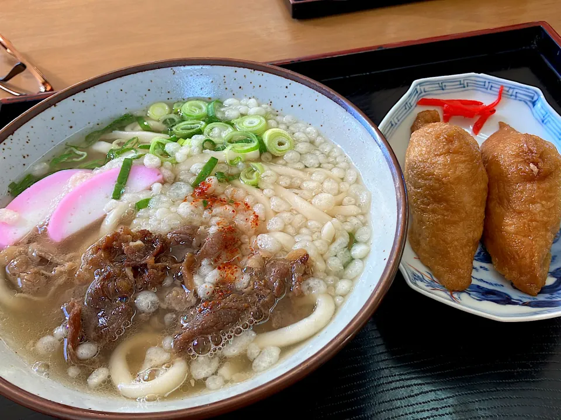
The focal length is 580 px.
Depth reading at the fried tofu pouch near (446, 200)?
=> About 29.1 cm
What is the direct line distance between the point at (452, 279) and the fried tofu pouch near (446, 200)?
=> About 3.9 cm
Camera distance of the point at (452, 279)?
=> About 28.6 cm
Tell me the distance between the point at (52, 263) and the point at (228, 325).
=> About 9.1 cm
